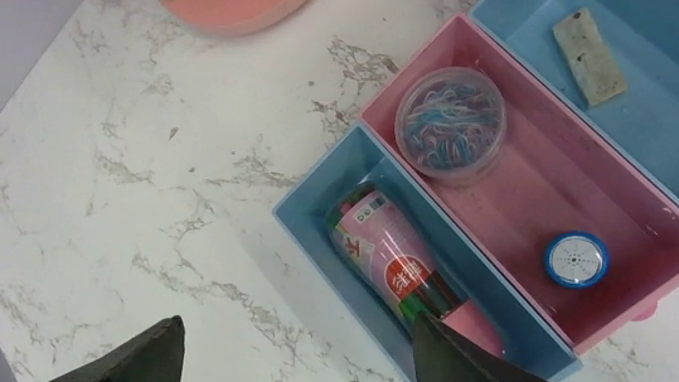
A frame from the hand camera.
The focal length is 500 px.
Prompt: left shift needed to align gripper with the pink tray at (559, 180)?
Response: no

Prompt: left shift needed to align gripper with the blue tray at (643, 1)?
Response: no

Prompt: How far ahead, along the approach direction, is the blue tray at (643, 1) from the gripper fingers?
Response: 19.4 cm

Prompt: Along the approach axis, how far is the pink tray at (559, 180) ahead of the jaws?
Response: 14.4 cm

